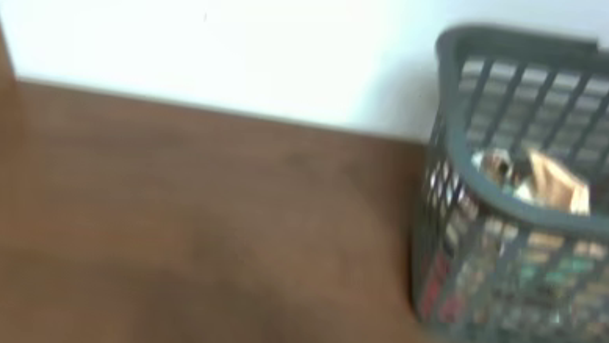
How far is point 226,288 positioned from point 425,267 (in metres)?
0.239

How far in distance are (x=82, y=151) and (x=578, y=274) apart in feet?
2.204

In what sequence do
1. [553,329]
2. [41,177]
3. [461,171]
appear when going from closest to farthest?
[461,171] → [553,329] → [41,177]

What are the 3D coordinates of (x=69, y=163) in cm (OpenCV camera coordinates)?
(-35.9, -1.3, 74.4)

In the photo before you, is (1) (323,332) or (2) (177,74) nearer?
(1) (323,332)

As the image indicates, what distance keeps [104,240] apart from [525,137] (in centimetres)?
55.9

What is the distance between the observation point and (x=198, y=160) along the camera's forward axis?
786 millimetres

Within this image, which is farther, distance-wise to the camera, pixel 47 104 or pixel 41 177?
pixel 47 104

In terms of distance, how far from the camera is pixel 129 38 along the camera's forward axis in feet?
2.668

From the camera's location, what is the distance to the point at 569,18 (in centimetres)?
73.5

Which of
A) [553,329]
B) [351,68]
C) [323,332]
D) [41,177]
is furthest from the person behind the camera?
[351,68]

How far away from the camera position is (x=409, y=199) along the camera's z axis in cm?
78.2

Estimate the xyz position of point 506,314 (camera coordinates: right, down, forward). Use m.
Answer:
(0.201, 0.144, 0.524)

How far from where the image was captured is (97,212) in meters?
0.683

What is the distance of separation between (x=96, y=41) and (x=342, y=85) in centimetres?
40.9

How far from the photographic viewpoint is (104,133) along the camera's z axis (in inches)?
31.56

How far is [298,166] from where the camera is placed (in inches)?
31.60

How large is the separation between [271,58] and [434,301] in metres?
0.450

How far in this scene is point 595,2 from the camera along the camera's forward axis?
0.719 meters

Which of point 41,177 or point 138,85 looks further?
point 138,85

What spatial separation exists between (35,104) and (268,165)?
0.421 meters

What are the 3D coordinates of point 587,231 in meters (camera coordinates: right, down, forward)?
(0.208, 0.045, 0.396)

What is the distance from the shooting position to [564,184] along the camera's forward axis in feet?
1.796
